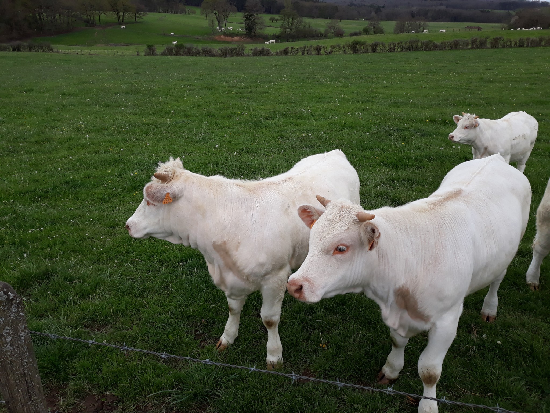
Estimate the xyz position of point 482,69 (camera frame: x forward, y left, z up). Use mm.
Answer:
(25797, -14936, 9819)

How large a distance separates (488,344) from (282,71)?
84.8 ft

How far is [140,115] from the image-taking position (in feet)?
46.2

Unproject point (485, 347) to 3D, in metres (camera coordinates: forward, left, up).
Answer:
(4.19, -2.46, -1.65)

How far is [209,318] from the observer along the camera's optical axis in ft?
15.5

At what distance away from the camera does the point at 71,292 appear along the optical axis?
5.00 meters

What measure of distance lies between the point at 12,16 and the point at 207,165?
71.4m

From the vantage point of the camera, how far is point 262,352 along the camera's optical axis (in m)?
4.27

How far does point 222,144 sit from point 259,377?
7852 mm

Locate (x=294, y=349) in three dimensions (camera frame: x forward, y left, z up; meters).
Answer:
(4.30, -0.24, -1.72)

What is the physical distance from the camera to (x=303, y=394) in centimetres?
370

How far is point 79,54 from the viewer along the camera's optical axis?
4134 centimetres

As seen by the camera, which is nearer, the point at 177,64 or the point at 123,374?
the point at 123,374

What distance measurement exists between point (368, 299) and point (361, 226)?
252cm

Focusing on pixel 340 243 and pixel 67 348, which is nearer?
pixel 340 243

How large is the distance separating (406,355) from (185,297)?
9.61 feet

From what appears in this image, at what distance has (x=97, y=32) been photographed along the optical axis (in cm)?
7644

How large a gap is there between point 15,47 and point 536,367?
2221 inches

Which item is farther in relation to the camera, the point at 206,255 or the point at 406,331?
the point at 206,255

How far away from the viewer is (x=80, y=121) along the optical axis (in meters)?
13.1

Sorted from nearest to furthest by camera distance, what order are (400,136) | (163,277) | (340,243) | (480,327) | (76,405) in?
1. (340,243)
2. (76,405)
3. (480,327)
4. (163,277)
5. (400,136)

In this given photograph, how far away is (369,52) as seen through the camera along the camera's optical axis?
42594 millimetres

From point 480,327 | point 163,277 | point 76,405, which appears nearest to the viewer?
point 76,405
